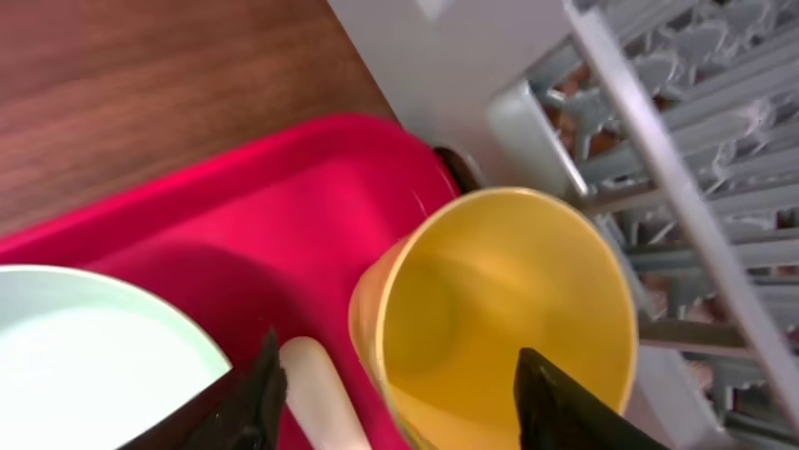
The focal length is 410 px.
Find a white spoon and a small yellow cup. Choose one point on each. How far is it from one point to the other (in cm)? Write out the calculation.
White spoon: at (317, 388), depth ≈ 15.7 cm
Small yellow cup: at (501, 311), depth ≈ 15.4 cm
Difference across the image ≈ 7.7 cm
Depth difference = 15.7 − 15.4 = 0.3 cm
Distance = √(difference across the image² + depth difference²) = √(7.7² + 0.3²) = 7.7 cm
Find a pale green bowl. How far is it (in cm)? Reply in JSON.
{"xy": [86, 363], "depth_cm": 14.0}
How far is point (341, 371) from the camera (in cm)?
16.8
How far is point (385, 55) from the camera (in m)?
0.170
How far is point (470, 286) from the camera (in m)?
0.162
